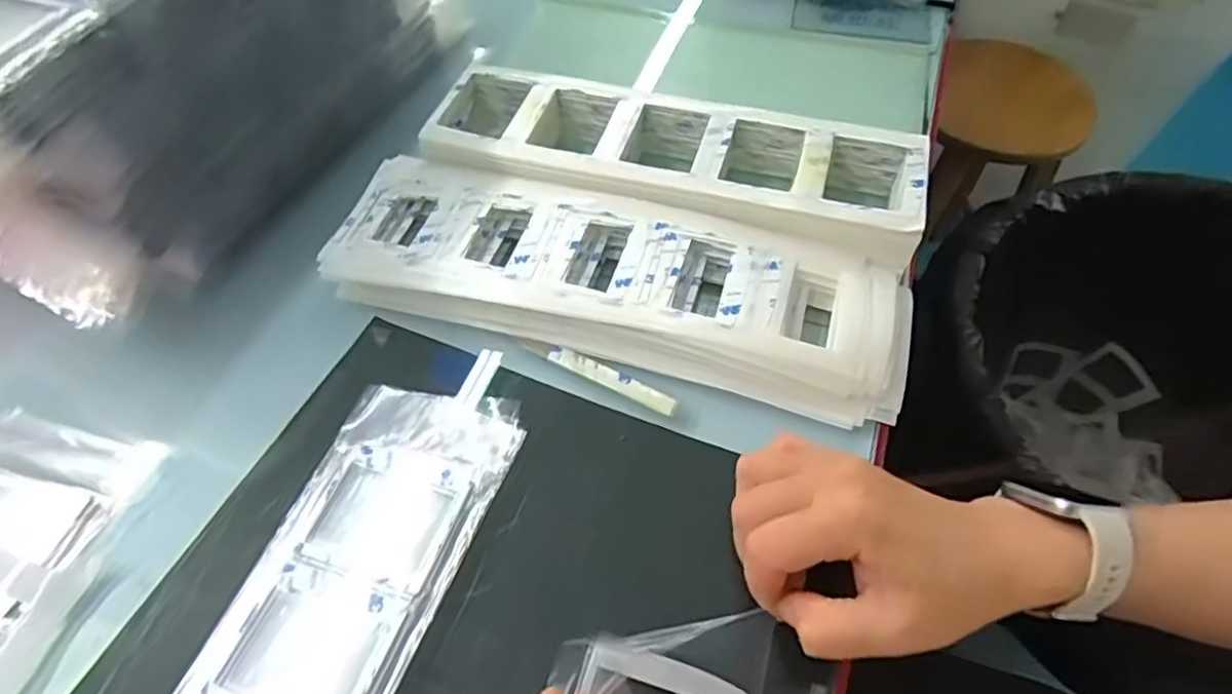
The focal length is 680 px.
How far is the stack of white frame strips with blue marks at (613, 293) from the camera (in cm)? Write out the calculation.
Edges: (341, 221), (907, 368)
Physical span ≈ 33.9 cm
Span in the image = sqrt((907 - 341)^2 + (368 - 221)^2) = 585 px
Depth = focal length * physical span / span in the image = 680 * 33.9 / 585 = 39.4 cm
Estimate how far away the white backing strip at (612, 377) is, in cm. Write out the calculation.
Edges: (550, 350), (675, 410)
Physical span ≈ 7.6 cm
Span in the image = sqrt((675 - 550)^2 + (410 - 350)^2) = 139 px
Depth = focal length * physical span / span in the image = 680 * 7.6 / 139 = 37.2 cm
